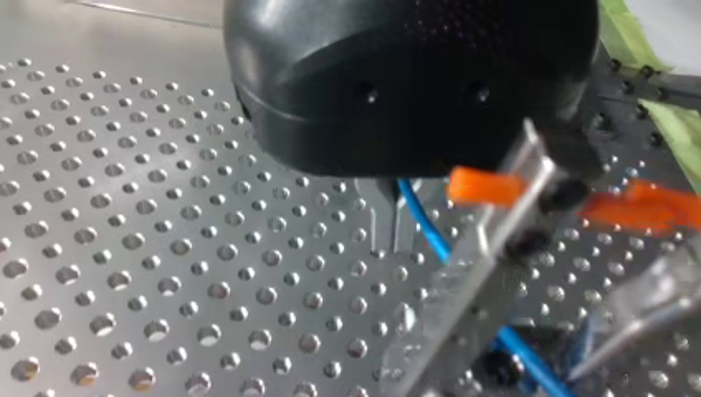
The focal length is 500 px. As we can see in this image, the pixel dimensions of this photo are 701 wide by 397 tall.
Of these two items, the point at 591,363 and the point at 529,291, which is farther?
the point at 529,291

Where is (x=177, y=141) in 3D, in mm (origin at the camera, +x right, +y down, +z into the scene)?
(-94, -38, 265)

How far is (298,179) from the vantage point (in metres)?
0.264

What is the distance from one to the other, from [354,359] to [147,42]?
0.236m

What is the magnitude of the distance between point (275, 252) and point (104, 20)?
0.671 ft

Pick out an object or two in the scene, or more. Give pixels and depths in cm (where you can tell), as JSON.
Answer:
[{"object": "orange-tabbed fork clip", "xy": [491, 257], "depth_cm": 5.3}, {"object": "blue cable", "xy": [424, 227]}]

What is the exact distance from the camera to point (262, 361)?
0.651ft

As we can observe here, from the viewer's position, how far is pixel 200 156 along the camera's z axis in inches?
10.34

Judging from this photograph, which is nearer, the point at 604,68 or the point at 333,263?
the point at 333,263

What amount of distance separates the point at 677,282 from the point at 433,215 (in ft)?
0.679

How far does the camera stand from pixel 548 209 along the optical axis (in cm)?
4.7

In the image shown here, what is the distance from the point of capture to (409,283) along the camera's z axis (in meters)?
0.236

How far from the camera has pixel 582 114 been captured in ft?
1.148

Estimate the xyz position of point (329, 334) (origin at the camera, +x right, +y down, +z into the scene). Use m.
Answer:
(-0.011, 0.051, 0.211)

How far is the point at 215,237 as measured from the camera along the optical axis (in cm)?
23.1

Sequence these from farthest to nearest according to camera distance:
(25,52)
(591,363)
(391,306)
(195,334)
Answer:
(25,52)
(391,306)
(195,334)
(591,363)

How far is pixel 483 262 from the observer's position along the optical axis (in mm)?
55
